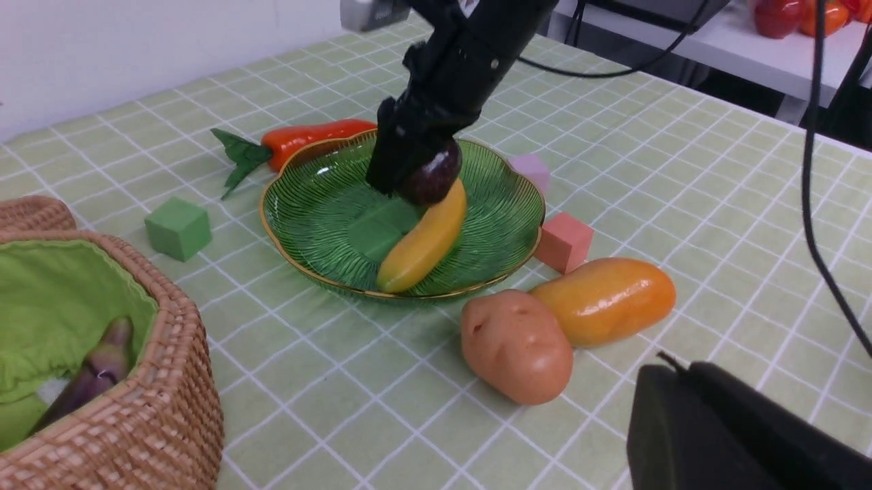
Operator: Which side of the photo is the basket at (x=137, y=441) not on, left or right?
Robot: right
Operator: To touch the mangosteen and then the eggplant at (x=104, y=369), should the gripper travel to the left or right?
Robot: left
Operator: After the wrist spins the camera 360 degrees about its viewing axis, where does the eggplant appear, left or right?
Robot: left
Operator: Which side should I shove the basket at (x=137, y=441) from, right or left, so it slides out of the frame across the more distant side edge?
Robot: left
